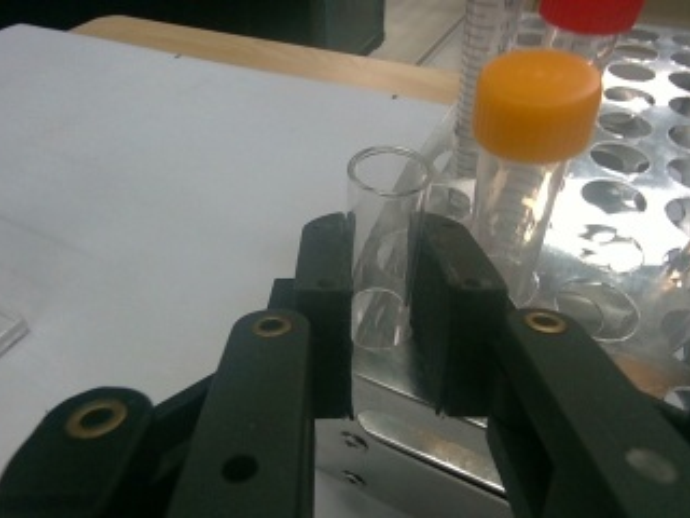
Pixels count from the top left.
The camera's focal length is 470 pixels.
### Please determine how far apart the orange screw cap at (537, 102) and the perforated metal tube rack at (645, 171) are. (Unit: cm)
10.1cm

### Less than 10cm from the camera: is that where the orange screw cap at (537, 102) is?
yep

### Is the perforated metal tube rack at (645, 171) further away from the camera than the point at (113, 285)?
nope

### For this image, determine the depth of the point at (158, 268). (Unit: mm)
225mm

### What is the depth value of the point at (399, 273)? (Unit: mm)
89mm

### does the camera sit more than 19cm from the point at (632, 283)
nope

